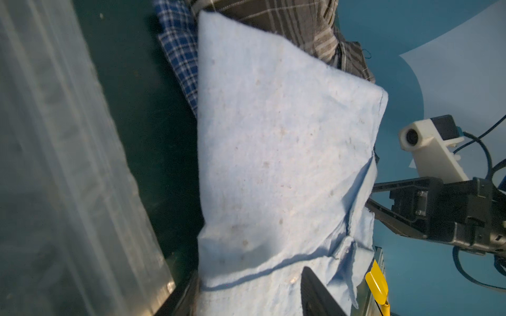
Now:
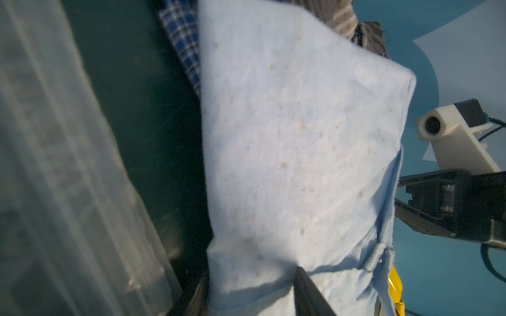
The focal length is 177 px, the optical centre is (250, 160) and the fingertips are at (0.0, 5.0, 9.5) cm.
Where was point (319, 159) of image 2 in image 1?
[296, 160]
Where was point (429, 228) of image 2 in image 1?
[405, 230]
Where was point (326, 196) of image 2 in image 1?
[302, 192]
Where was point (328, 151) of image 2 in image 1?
[303, 154]
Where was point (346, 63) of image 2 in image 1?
[320, 81]
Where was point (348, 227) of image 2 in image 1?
[320, 221]
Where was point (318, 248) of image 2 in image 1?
[294, 237]
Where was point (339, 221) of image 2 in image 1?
[313, 215]
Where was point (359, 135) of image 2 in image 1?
[331, 142]
